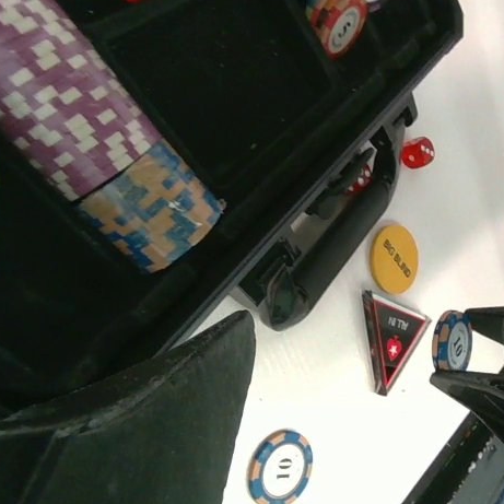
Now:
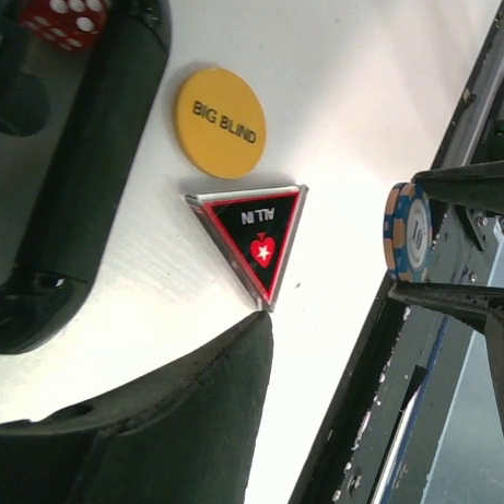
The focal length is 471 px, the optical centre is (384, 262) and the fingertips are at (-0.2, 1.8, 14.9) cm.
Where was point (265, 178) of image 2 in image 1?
[408, 303]
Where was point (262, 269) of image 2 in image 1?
[389, 361]
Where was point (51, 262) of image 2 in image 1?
[305, 283]
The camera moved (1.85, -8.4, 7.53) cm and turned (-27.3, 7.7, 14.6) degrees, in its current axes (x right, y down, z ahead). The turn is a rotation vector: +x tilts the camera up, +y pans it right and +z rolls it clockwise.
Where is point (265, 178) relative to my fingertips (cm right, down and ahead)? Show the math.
Match in image 1: (408, 303)
Lens distortion: small
Without the rotation = (408, 303) rotated by (27.3, -7.7, -14.6) degrees = (323, 71)
Parallax in y = 71 − 178 = -107 px
Pixels from centre = 71 − 262 = -191 px
Depth = (focal length × move down − pixels from centre × move ahead) ÷ parallax = (471 × (-8.4) − (-191) × 7.53) ÷ (-107) = (-3956.4 − (-1438.23)) ÷ (-107) = -2518.17 ÷ (-107) = 23.5 cm
Right of the camera = (x − centre x) × depth ÷ focal length = (265 − 384) × 23.5 ÷ 471 = -5.9 cm
Down from the camera = (y − centre y) × depth ÷ focal length = (178 − 262) × 23.5 ÷ 471 = -4.2 cm
Offset = (right, down, depth) − fingertips = (-5.9, -4.2, 23.5) − (-0.2, 1.8, 14.9) = (-5.7, -6.0, 8.6) cm
Between the fingers? no
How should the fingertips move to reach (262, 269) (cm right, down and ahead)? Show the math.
Match in image 1: (389, 361)
Lens distortion: small
Without the rotation = (389, 361) rotated by (27.3, -7.7, -14.6) degrees = (320, 138)
Parallax in y = 138 − 269 = -131 px
Pixels from centre = 138 − 262 = -124 px
Depth = (focal length × move down − pixels from centre × move ahead) ÷ parallax = (471 × (-8.4) − (-124) × 7.53) ÷ (-131) = (-3956.4 − (-933.72)) ÷ (-131) = -3022.68 ÷ (-131) = 23.1 cm
Right of the camera = (x − centre x) × depth ÷ focal length = (262 − 384) × 23.1 ÷ 471 = -6.0 cm
Down from the camera = (y − centre y) × depth ÷ focal length = (269 − 262) × 23.1 ÷ 471 = 0.3 cm
Offset = (right, down, depth) − fingertips = (-6.0, 0.3, 23.1) − (-0.2, 1.8, 14.9) = (-5.8, -1.5, 8.2) cm
Between the fingers? no
